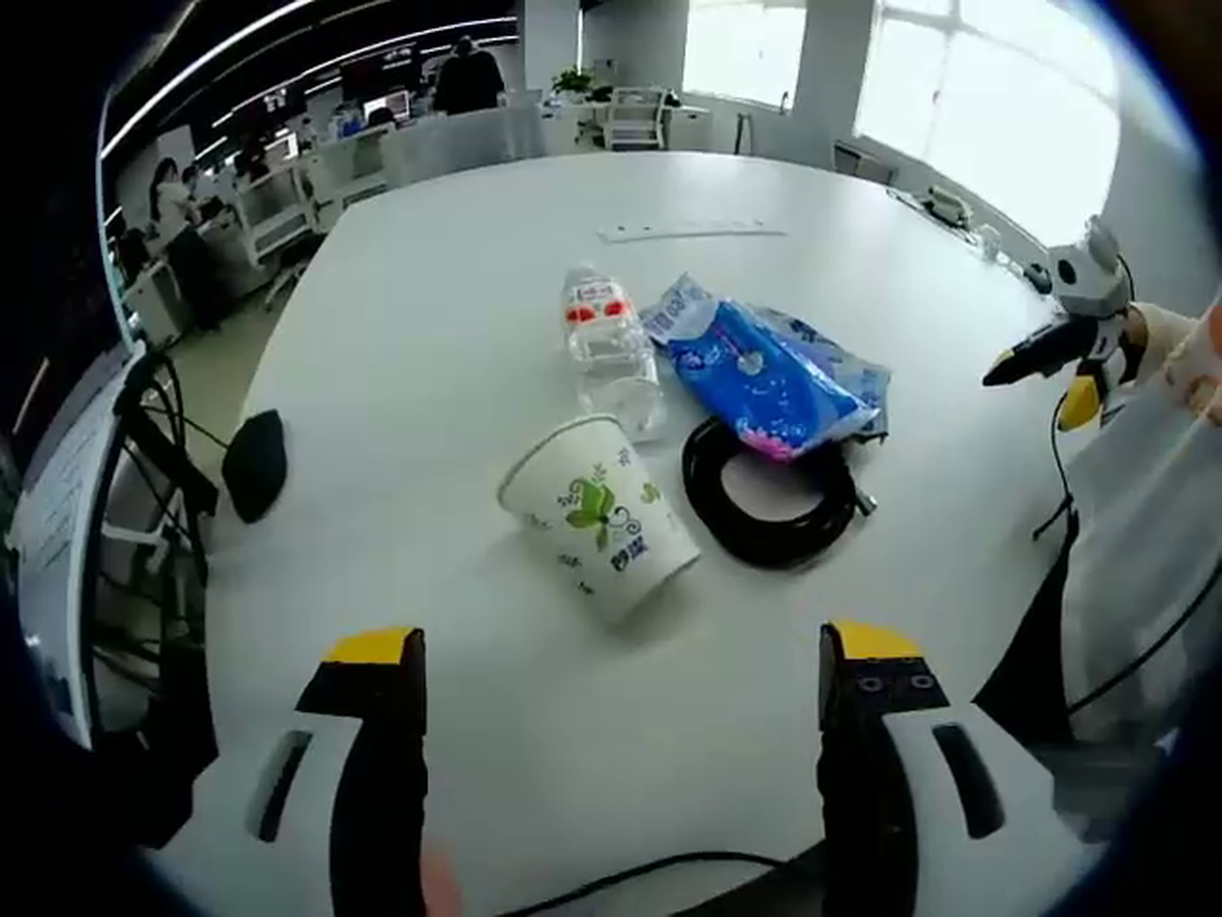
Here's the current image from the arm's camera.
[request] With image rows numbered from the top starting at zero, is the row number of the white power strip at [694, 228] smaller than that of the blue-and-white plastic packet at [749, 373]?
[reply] yes
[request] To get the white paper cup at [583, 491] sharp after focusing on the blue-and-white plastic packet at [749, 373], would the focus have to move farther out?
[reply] no
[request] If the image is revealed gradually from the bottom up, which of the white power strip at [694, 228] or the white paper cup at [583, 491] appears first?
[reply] the white paper cup
